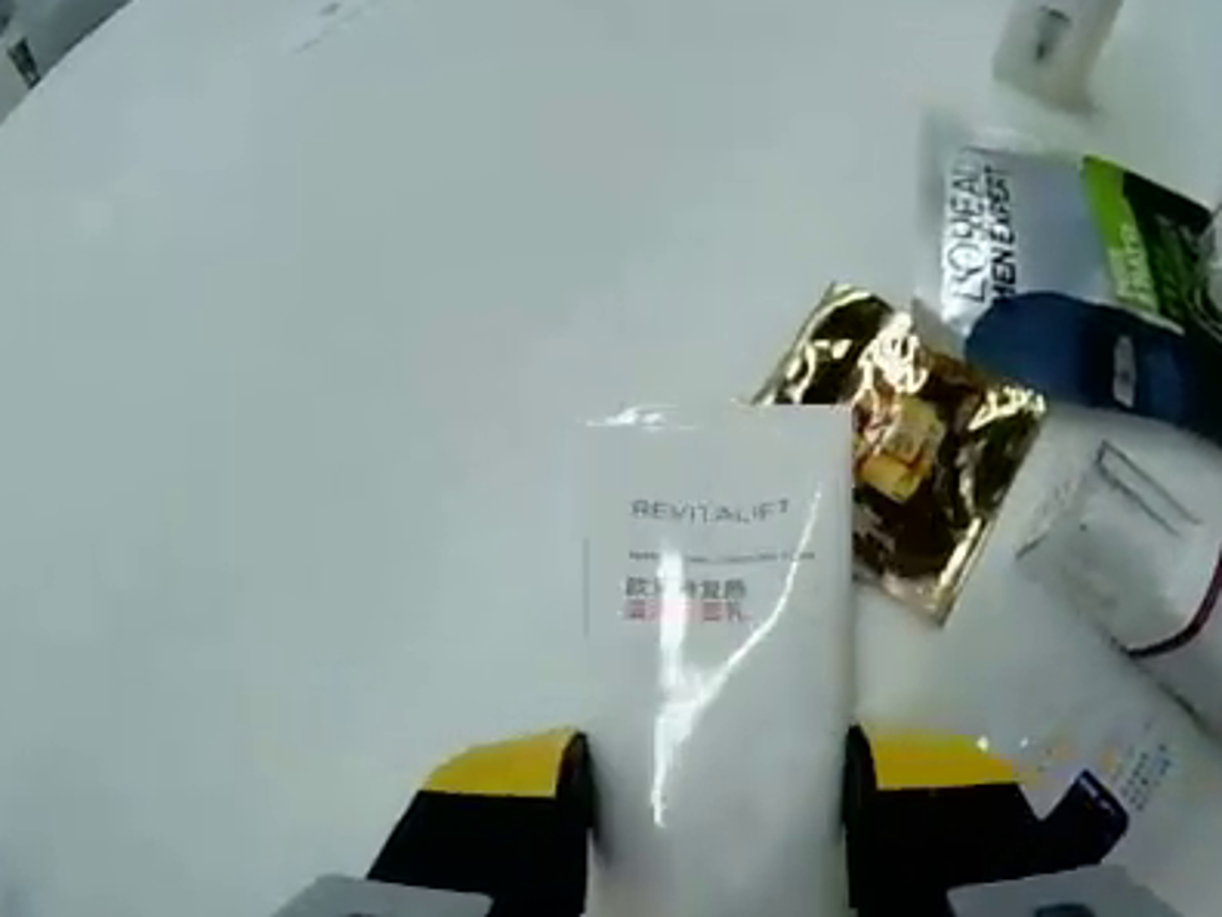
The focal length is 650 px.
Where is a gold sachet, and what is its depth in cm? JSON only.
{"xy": [914, 436], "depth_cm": 14.8}
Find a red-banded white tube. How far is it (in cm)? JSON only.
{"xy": [1205, 625], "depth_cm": 10.2}
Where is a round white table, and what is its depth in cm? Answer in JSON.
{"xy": [260, 316], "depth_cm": 17.1}
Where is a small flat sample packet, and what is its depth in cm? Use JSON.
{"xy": [1097, 761], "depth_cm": 11.6}
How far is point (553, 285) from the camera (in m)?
0.171
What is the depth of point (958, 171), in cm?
19.0
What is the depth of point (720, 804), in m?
0.103
